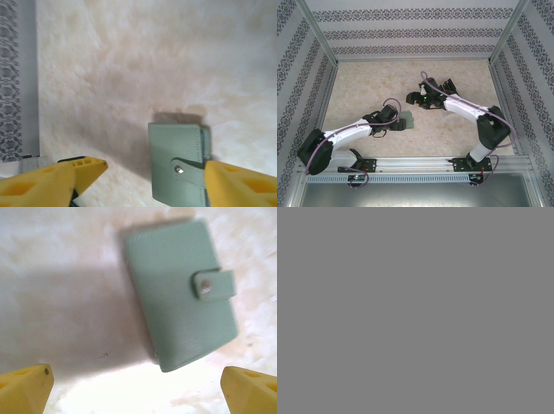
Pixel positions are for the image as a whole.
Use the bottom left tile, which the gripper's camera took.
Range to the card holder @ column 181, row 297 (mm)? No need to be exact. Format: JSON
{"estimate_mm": 127}
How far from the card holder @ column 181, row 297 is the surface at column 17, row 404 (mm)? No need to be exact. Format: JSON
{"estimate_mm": 111}
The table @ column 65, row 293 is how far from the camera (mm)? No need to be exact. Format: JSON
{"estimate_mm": 124}
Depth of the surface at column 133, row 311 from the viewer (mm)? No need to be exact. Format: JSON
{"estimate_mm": 137}
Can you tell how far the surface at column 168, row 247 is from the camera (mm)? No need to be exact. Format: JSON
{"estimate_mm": 124}
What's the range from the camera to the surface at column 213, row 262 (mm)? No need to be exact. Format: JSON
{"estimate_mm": 136}
